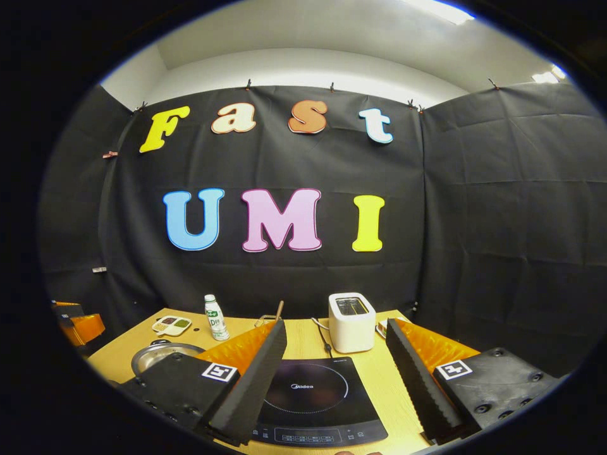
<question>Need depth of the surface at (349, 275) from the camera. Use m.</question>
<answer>1.003m.</answer>
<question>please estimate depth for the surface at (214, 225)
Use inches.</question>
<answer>Looks like 35.9in.</answer>
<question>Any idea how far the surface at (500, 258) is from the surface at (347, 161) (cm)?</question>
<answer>roughly 98.6cm</answer>
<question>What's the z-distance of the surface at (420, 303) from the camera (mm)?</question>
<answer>Around 1069mm.</answer>
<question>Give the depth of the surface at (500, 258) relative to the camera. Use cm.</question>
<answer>It's 59.6cm away.</answer>
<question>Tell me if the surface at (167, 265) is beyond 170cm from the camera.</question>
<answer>No</answer>
